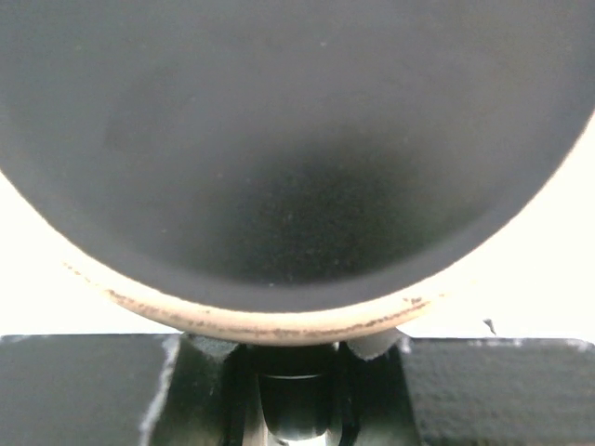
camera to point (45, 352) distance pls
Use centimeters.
3.5 centimeters
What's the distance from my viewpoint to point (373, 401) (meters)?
0.031 meters
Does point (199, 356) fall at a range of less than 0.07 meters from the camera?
yes
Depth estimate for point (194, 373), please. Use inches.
1.3 inches
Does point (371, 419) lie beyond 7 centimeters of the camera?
no
